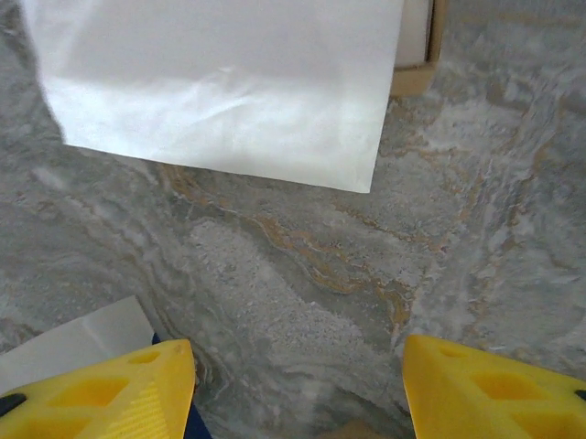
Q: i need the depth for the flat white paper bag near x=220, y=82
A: 18.8 centimeters
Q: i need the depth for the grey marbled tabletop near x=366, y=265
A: 24.3 centimeters
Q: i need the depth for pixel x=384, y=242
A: 23.9 centimeters
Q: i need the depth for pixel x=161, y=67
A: 19.5 centimeters
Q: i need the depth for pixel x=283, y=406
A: 26.6 centimeters
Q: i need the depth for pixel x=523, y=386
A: 6.8 centimeters
